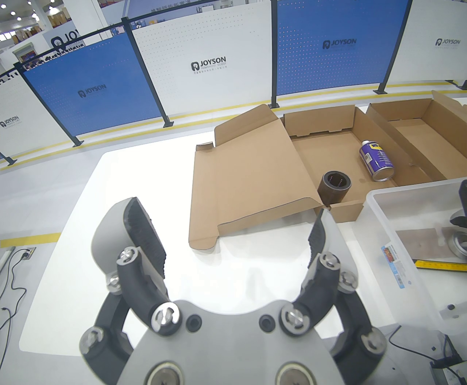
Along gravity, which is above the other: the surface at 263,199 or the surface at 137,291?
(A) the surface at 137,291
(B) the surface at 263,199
A
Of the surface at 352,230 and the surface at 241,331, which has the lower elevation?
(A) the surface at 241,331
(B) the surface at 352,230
B
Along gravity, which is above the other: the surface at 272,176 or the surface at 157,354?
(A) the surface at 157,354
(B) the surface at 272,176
A
